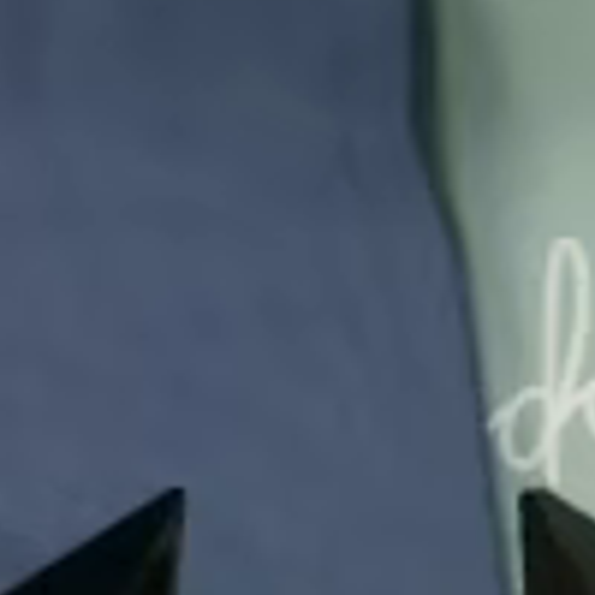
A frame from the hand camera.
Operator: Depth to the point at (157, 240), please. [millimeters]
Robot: 304
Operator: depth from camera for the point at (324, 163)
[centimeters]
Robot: 27.4
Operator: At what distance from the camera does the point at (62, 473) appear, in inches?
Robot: 13.6
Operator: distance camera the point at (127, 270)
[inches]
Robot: 12.3
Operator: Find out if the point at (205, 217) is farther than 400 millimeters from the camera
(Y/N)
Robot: N
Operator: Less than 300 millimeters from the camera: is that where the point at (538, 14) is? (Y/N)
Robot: Y
